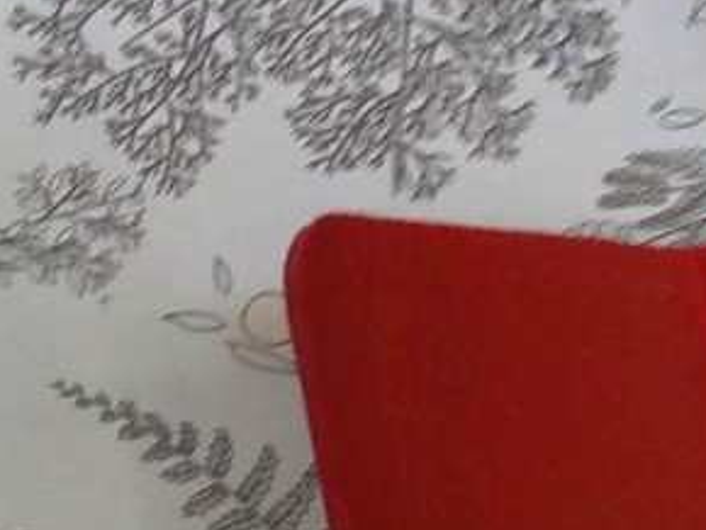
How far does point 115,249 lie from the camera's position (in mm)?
124

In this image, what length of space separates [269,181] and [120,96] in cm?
2.3

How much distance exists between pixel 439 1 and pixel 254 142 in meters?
0.033

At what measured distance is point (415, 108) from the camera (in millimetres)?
129

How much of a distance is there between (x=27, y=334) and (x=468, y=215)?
0.194ft

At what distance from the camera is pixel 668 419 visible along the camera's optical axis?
4.18 inches

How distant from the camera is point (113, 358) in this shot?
0.120m

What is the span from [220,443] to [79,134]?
0.045 m

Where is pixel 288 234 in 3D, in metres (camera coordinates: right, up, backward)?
(-0.008, 0.004, -0.125)

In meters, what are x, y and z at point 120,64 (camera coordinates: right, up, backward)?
(-0.031, 0.027, -0.130)

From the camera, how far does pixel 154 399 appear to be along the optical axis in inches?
4.69

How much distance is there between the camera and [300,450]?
0.117 meters

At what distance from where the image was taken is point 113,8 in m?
0.132

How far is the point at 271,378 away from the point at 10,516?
36mm

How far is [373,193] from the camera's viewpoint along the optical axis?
0.126 meters

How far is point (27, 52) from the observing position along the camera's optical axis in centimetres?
13.1

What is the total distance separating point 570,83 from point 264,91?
4.2cm

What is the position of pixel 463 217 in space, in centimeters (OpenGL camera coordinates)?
(1.5, 0.6, -12.6)
